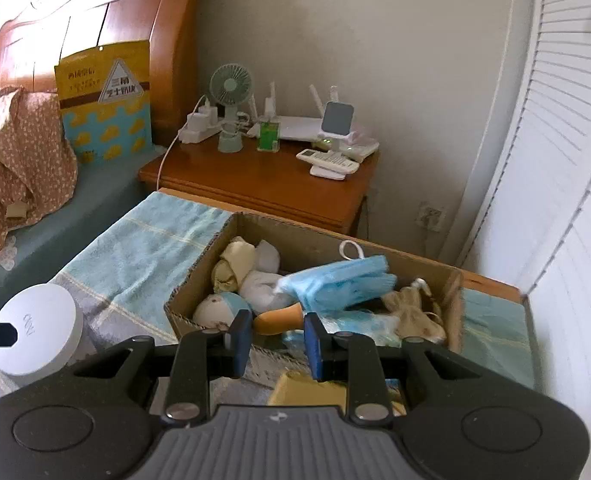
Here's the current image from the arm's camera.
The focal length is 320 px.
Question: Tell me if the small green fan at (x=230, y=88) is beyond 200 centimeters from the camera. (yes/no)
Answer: no

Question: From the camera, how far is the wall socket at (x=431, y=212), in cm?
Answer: 90.1 centimeters.

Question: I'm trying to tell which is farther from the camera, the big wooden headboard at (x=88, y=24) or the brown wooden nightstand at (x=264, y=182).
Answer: It would be the big wooden headboard.

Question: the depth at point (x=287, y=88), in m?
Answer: Its depth is about 0.839 meters.

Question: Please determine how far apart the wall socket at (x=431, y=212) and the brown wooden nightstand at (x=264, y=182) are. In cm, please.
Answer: Somewhere around 54.5 centimeters.

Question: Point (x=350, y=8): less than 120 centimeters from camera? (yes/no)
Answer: yes

